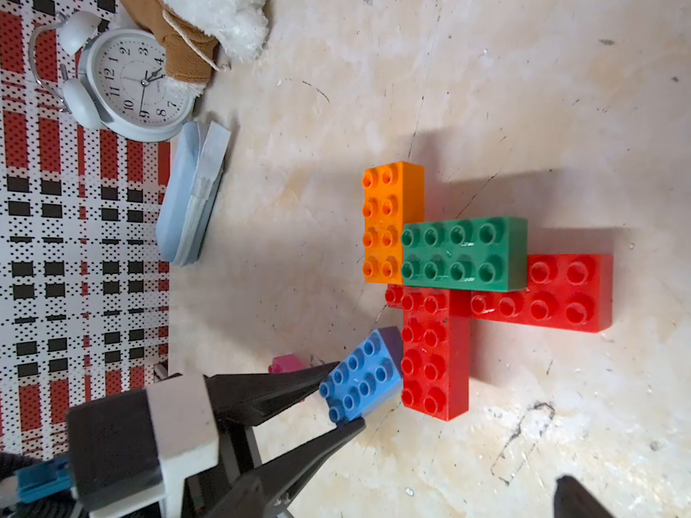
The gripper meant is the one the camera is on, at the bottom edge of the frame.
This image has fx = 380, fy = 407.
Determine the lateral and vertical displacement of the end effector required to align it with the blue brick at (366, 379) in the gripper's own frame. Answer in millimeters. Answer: Left by 22 mm, down by 59 mm.
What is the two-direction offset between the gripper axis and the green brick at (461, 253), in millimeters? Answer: Right by 27 mm, up by 20 mm.
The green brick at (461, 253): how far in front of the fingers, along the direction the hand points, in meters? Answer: About 0.104 m.
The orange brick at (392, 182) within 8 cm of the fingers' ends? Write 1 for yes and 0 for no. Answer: 0
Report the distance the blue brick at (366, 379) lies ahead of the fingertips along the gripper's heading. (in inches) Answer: About 4.6 in.
